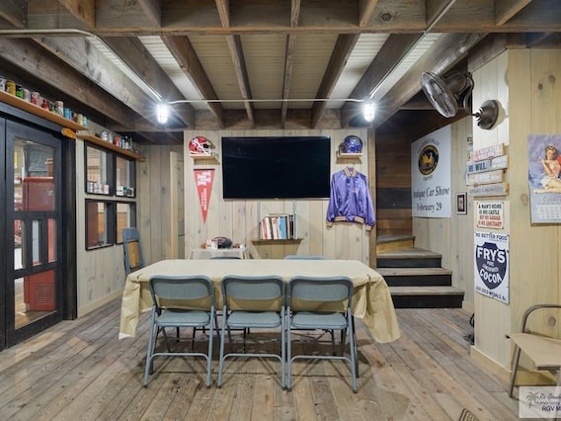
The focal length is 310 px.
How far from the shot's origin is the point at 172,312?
2.56 m

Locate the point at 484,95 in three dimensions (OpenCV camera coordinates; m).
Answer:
(1.67, -0.94, 2.56)

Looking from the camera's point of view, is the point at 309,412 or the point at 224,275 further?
the point at 224,275

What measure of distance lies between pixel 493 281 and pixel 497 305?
0.63ft

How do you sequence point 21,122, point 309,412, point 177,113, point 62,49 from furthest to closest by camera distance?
1. point 177,113
2. point 21,122
3. point 62,49
4. point 309,412

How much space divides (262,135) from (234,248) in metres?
1.74

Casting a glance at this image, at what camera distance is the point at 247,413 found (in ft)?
6.66

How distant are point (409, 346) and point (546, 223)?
1.59 meters

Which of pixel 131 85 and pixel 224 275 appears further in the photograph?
pixel 131 85

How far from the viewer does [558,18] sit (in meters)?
2.11

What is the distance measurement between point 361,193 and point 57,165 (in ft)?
13.1

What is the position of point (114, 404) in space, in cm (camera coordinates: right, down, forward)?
(-115, 134, 212)

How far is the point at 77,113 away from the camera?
3950 millimetres

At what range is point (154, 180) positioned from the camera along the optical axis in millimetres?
5584

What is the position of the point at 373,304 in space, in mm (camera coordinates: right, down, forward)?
(744, 753, 2479)

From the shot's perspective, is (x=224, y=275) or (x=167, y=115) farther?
(x=167, y=115)

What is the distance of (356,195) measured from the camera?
15.0 feet

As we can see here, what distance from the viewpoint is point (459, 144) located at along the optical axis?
4141 mm

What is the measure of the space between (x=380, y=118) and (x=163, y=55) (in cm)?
281

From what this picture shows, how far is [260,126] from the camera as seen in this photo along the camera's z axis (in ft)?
15.3

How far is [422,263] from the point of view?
456cm

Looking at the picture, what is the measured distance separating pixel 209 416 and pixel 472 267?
352 cm

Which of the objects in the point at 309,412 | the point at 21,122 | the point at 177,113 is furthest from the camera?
the point at 177,113
